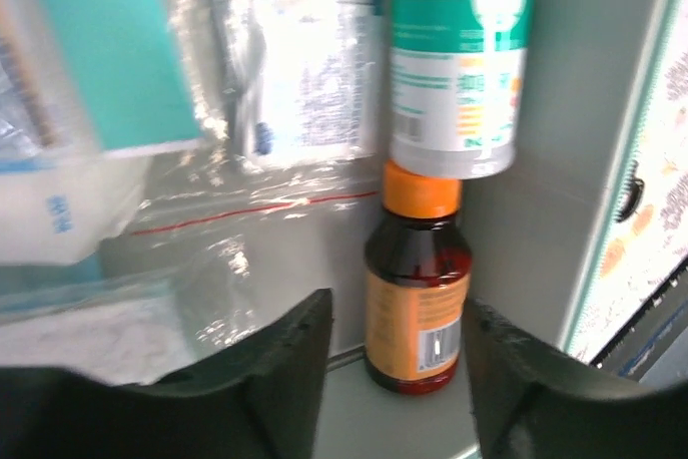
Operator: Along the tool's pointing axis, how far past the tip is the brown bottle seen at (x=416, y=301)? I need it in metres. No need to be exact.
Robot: 0.01 m
